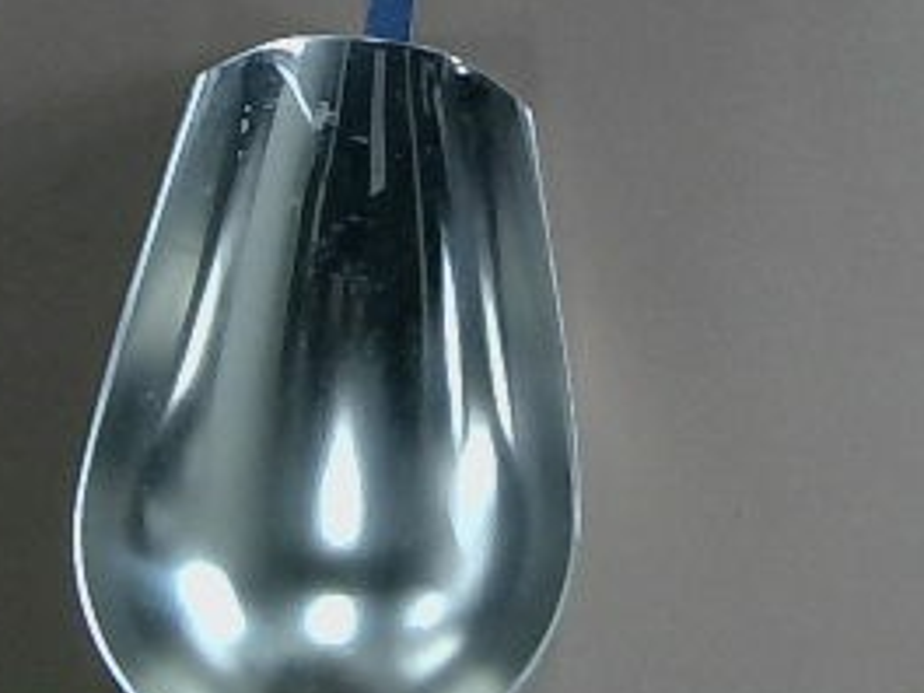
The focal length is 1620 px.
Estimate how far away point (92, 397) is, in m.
0.351
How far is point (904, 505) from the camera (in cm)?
36.0
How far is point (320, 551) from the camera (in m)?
0.321
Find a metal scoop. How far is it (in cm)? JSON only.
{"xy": [323, 540], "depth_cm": 32.1}
